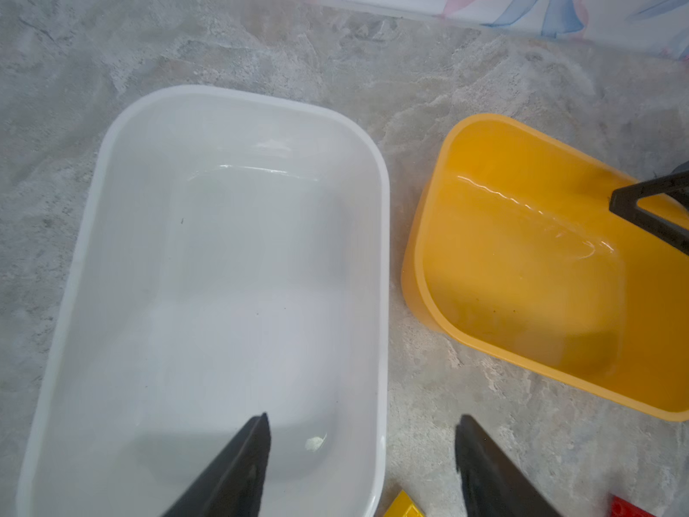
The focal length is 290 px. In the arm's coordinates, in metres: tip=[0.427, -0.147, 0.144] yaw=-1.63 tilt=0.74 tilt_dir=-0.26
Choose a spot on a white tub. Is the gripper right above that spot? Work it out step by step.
White tub: pixel (223, 316)
Going straight down, the gripper lands at: (327, 383)
Offset right in the picture ~ -0.077 m
Offset up in the picture ~ 0.045 m
Picture right, in the arm's axes = (cos(yaw), sin(yaw)) = (cos(-1.63), sin(-1.63)) = (-0.059, -0.998)
Picture up, in the arm's axes = (-sin(yaw), cos(yaw)) = (0.998, -0.059)
Move = offset right * picture right + offset up * picture up = -0.077 * (-0.059, -0.998) + 0.045 * (0.998, -0.059) = (0.049, 0.074) m
New position = tip + move = (0.427, -0.147) + (0.049, 0.074) = (0.476, -0.073) m
Length of the move = sqrt(0.049**2 + 0.074**2) = 0.089 m
Lined up (within 0.02 m)? 0.089 >= 0.02, so no
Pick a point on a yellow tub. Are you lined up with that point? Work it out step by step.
Yellow tub: pixel (533, 275)
Going straight down, the gripper lands at: (327, 383)
Offset right in the picture ~ 0.187 m
Offset up in the picture ~ 0.083 m
Picture right, in the arm's axes = (cos(yaw), sin(yaw)) = (cos(-1.63), sin(-1.63)) = (-0.059, -0.998)
Picture up, in the arm's axes = (-sin(yaw), cos(yaw)) = (0.998, -0.059)
Move = offset right * picture right + offset up * picture up = 0.187 * (-0.059, -0.998) + 0.083 * (0.998, -0.059) = (0.072, -0.192) m
New position = tip + move = (0.427, -0.147) + (0.072, -0.192) = (0.499, -0.339) m
Length of the move = sqrt(0.072**2 + (-0.192)**2) = 0.205 m
Lined up (within 0.02 m)? 0.205 >= 0.02, so no
